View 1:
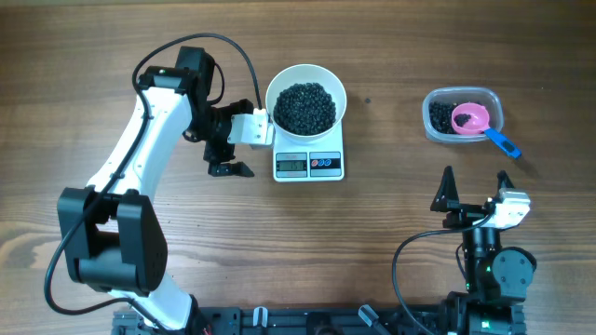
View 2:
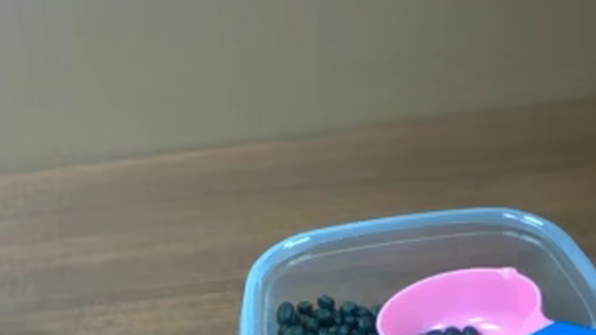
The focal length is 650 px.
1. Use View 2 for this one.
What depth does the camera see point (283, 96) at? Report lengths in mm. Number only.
622
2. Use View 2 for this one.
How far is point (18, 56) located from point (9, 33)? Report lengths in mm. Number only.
23
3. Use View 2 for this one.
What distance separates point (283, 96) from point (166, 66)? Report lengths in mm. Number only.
114
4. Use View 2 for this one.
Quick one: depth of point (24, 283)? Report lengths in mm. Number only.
467
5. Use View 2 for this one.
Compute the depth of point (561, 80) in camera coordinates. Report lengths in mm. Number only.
620
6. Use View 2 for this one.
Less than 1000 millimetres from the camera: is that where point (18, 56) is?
Yes.
